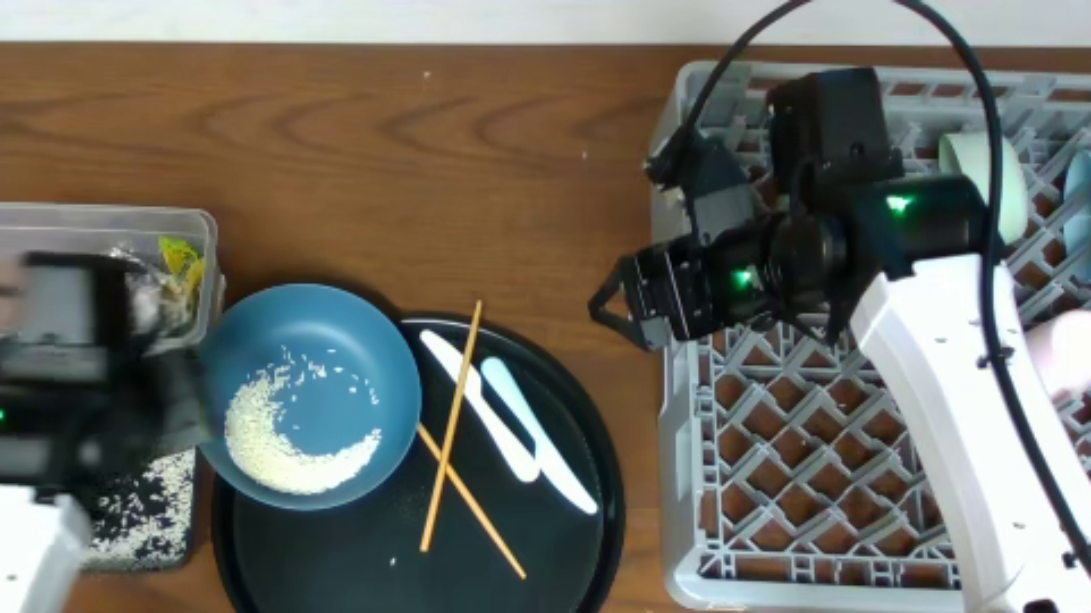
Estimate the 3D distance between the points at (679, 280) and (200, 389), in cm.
32.0
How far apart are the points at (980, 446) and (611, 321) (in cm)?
30.9
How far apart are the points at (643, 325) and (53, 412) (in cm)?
37.9
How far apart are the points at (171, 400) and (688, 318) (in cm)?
33.6
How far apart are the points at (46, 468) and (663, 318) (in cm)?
40.6
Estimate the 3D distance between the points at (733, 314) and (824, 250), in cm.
15.0
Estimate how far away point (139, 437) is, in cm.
61.7
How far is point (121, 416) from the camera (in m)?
0.541
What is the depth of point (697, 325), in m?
0.668
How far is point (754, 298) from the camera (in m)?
0.646
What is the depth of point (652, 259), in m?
0.679
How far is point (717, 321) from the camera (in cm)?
67.7
